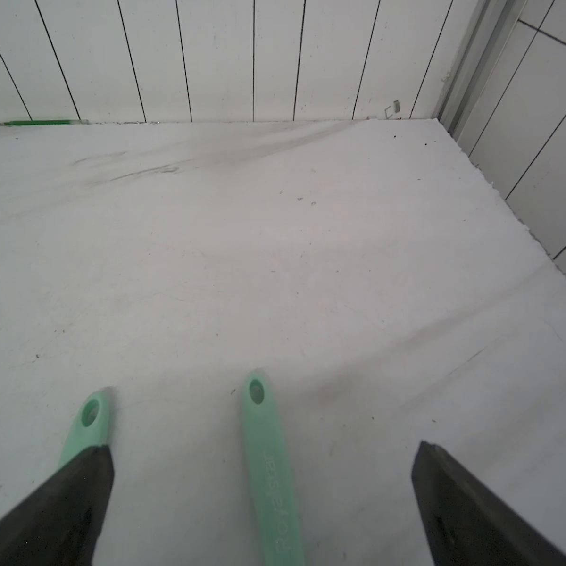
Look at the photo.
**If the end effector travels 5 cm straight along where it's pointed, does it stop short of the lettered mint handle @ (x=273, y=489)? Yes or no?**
No

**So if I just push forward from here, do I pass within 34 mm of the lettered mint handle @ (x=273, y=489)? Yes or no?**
No

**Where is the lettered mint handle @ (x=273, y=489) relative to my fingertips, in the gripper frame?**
Right 0.5 cm, down 5.4 cm, forward 2.7 cm

